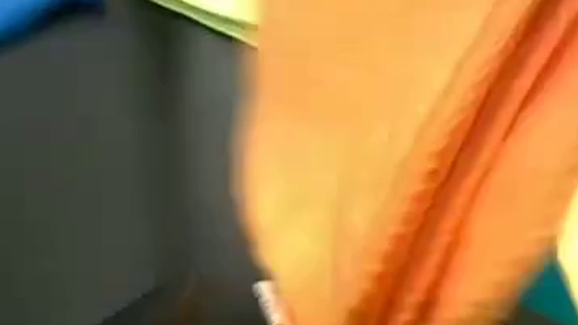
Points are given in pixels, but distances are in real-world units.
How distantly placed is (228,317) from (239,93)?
0.157 metres

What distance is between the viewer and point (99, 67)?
0.353 metres

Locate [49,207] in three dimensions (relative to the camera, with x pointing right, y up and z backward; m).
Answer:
(-0.132, -0.024, -0.281)

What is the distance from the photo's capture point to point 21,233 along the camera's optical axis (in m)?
0.269

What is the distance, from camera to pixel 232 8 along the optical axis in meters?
0.390

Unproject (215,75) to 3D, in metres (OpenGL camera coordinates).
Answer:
(-0.051, 0.058, -0.360)

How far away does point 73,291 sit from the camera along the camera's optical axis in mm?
252

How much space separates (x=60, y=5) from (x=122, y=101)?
0.112 metres

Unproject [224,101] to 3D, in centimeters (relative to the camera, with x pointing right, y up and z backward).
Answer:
(-4.2, 3.9, -34.6)

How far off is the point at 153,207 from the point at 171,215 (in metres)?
0.011

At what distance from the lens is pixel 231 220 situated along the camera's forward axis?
29.0cm

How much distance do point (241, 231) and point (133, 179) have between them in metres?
0.070

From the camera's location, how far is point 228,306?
25.8 centimetres

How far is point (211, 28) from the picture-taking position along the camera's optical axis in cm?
39.1

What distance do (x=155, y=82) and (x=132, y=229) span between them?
11.5cm

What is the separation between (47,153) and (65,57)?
0.275ft

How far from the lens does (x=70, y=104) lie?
1.079 ft

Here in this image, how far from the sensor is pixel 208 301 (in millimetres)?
259
